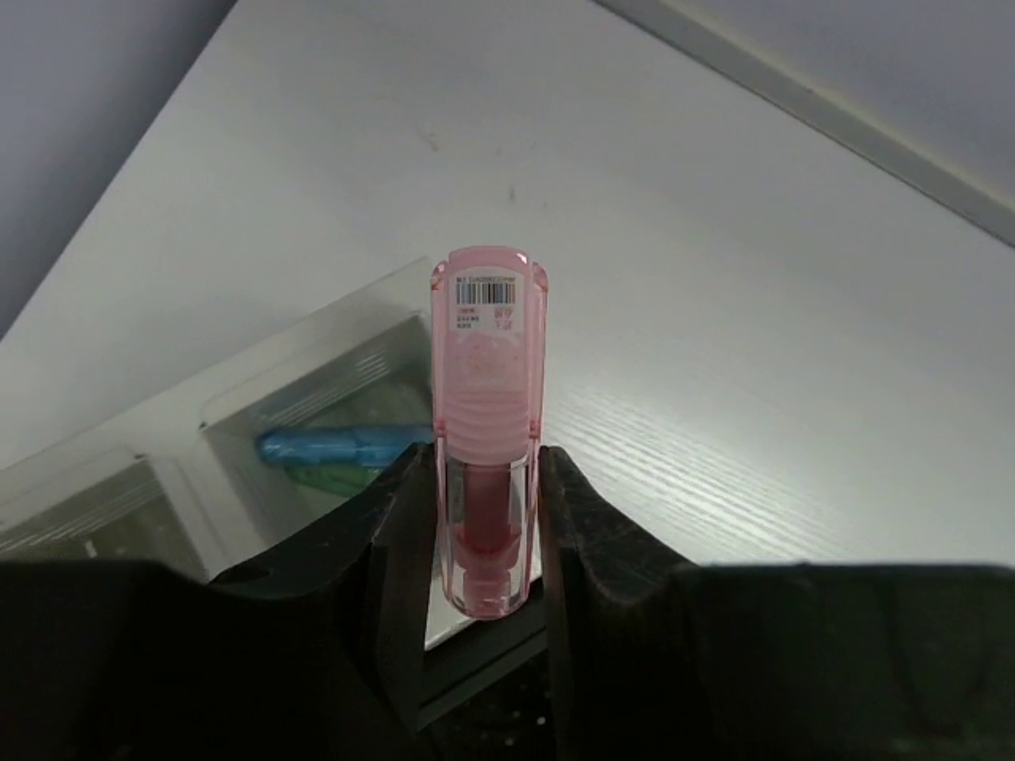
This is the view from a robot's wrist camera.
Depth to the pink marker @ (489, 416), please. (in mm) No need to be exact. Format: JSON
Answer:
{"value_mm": 134}
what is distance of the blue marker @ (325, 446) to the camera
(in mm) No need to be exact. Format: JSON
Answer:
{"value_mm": 214}
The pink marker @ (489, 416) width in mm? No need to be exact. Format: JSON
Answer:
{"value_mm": 23}
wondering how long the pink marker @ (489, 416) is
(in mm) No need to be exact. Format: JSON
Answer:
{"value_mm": 82}
